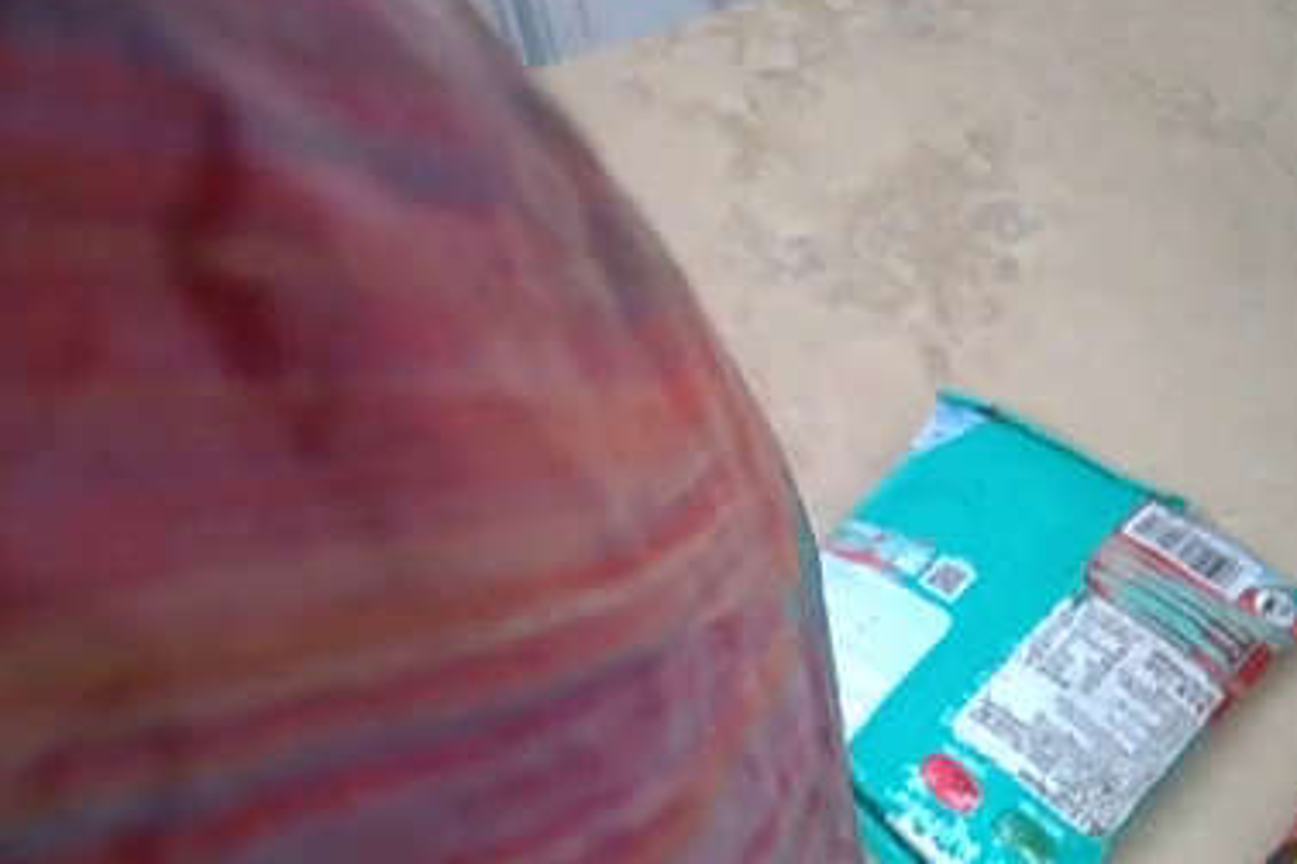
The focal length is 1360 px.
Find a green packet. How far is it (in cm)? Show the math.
Position in the image: (1044, 628)
Endpoints: (838, 529), (1153, 785)
Apparent size = sqrt((1153 - 838)**2 + (785 - 529)**2) = 406 px
True size ~ 11.5 cm
Distance from the camera = focal length * true size / apparent size = 1360 * 11.5 / 406 = 38.5 cm
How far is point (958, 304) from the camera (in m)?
0.507
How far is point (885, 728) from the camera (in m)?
0.374
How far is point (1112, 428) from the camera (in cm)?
45.4
